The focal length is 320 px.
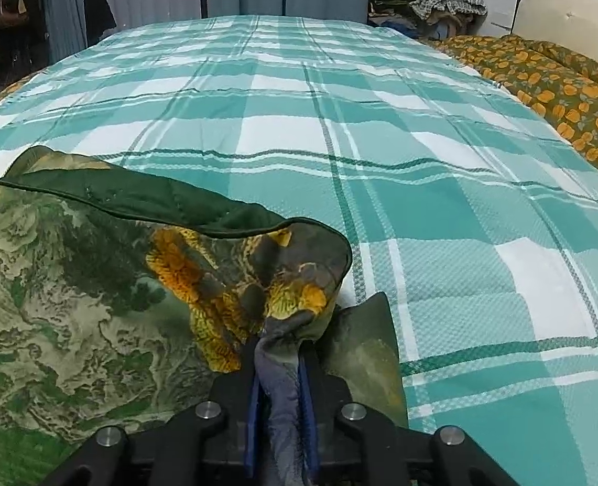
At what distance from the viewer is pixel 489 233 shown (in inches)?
7.06

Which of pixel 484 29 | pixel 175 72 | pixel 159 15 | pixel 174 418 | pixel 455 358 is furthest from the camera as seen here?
pixel 159 15

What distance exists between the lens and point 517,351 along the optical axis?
120 mm

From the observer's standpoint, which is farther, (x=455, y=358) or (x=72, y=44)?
(x=72, y=44)

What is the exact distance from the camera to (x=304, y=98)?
1.076 ft

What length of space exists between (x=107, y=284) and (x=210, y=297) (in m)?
0.042

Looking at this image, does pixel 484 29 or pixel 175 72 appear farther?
pixel 484 29

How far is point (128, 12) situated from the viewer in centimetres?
220.0

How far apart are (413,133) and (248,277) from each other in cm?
24.0

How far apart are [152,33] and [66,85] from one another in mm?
688

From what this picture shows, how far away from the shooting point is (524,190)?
227mm

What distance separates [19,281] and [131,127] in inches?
8.32

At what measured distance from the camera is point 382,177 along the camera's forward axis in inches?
8.62

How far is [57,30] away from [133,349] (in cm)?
263.4

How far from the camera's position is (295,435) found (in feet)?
0.269

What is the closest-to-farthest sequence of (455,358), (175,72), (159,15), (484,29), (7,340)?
(7,340) < (455,358) < (175,72) < (484,29) < (159,15)

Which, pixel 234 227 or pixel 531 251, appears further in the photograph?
pixel 531 251

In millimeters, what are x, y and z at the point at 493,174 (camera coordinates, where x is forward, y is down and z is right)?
(240, -61, 169)

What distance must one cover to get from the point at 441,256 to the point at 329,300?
0.284 feet

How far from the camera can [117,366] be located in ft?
0.315

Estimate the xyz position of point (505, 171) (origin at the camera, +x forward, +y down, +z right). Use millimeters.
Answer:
(250, -68, 191)

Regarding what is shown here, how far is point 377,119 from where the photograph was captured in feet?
0.979

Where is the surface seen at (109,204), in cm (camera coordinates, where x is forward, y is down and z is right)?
(12.0, -1.7, -8.0)
